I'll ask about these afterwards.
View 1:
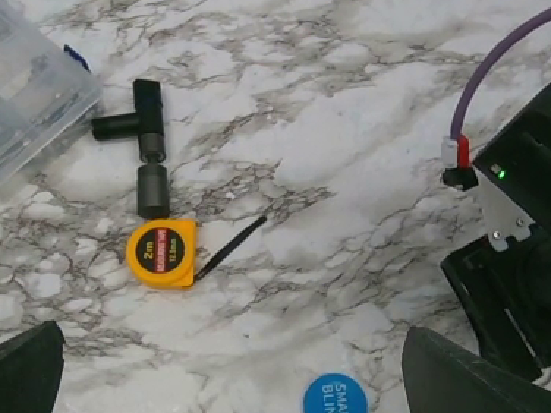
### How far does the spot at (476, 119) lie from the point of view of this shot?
around 21.6 inches

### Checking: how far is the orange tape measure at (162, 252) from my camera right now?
around 18.2 inches

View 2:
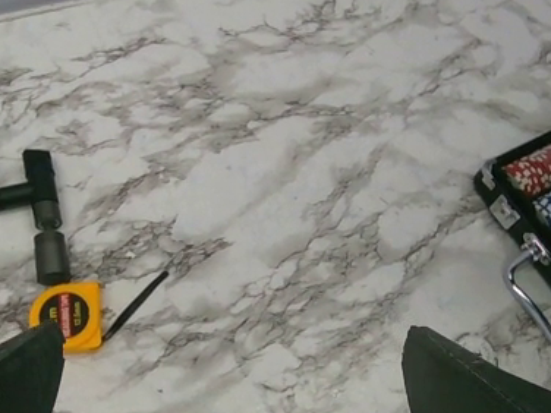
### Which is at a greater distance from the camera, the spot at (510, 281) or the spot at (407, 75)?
the spot at (407, 75)

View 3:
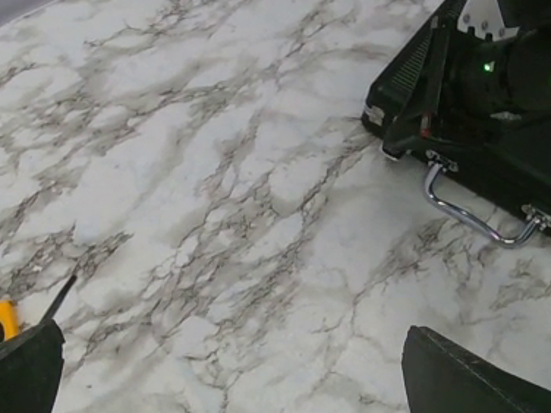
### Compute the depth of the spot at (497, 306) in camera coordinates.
around 20.7 inches

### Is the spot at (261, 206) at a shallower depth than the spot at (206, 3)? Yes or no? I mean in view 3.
yes

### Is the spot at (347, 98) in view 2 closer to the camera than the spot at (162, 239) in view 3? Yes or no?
no

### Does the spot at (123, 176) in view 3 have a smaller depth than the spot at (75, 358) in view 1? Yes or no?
no

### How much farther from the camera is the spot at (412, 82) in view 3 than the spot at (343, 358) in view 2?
3.4 inches

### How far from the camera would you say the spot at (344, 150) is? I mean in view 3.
around 24.0 inches

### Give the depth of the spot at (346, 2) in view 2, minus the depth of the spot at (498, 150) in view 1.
15.9 inches

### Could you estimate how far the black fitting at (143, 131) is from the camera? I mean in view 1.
around 19.9 inches

